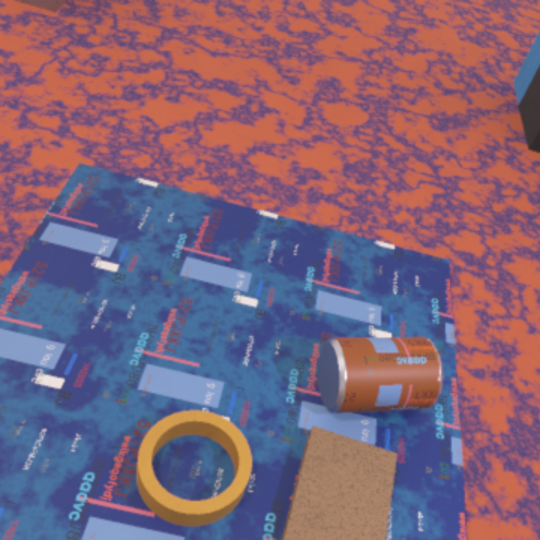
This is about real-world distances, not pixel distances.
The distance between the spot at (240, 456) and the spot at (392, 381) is 16.1 centimetres.
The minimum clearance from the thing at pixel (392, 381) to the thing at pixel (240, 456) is 9.3 centimetres.
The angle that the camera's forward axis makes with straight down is 46°.
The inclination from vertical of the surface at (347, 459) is 90°.
